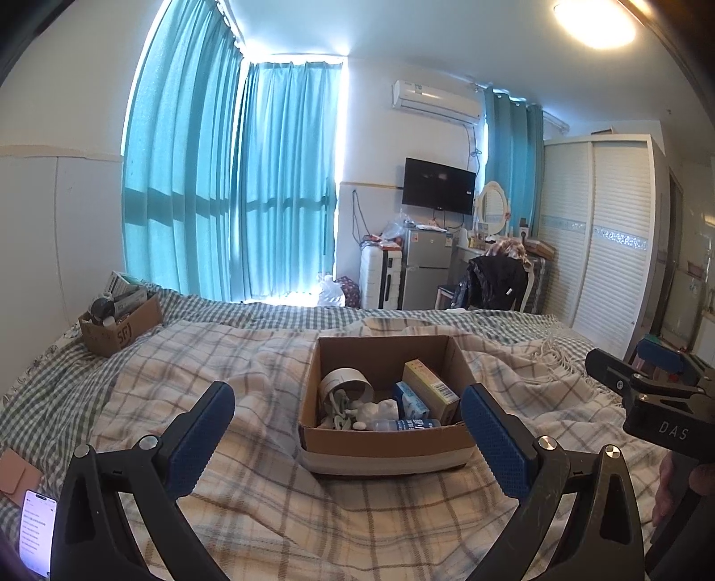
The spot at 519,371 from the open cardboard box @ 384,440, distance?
37.5 cm.
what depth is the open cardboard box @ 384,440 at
26.5 cm.
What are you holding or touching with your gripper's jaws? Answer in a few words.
Nothing, the jaws are empty.
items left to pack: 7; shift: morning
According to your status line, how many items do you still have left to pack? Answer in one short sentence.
I have 7 items left to pack.
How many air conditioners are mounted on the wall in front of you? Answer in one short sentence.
There is one air conditioner on the wall.
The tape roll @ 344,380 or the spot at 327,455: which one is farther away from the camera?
The tape roll @ 344,380.
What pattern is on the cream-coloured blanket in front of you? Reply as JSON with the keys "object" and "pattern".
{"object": "blanket", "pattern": "plaid"}
